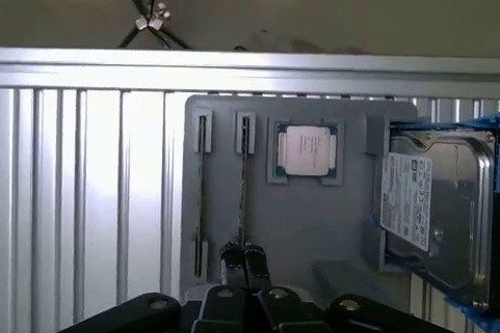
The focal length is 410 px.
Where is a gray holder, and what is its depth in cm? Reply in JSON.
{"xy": [287, 236], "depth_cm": 35.9}
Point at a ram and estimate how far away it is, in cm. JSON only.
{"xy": [244, 183], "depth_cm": 35.3}
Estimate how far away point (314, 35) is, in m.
1.23
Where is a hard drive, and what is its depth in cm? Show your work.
Pixel: (427, 214)
Opposite edges: (450, 297), (456, 128)
Apparent span = sqrt((456 - 450)^2 + (297 - 128)^2) = 169 px
True span: about 10.1 cm
Distance from the camera = focal length * true span / apparent span = 410 * 10.1 / 169 = 24.5 cm
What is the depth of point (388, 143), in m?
0.33
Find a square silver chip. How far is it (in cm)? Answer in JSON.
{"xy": [308, 154], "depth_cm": 34.6}
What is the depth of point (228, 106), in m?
0.36
